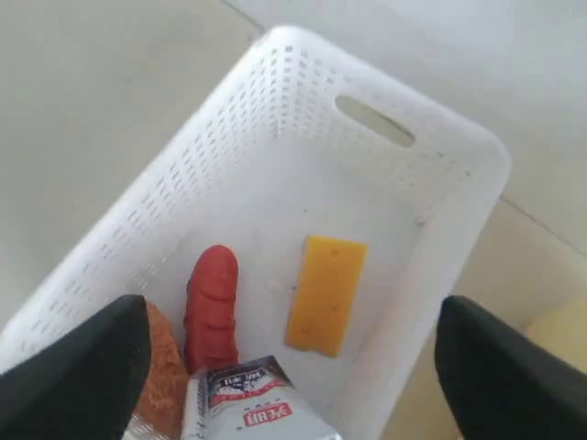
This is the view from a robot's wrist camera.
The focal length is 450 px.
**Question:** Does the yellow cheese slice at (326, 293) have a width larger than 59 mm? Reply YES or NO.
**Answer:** NO

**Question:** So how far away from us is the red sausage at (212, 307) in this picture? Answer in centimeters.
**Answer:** The depth is 24.6 cm.

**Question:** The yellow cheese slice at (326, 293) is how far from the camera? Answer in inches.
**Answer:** The camera is 9.9 in from the yellow cheese slice at (326, 293).

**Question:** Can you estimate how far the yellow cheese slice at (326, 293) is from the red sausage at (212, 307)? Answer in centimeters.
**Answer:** About 6.3 cm.

